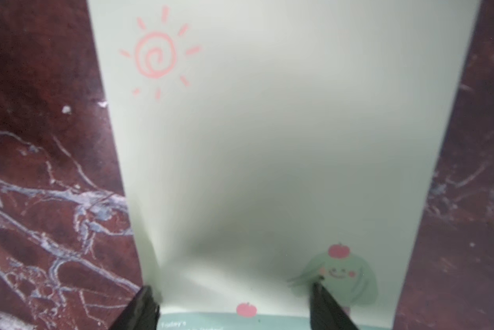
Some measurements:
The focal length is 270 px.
TCP vertical move in camera frame for the pale green page near (232, 95) = Up.
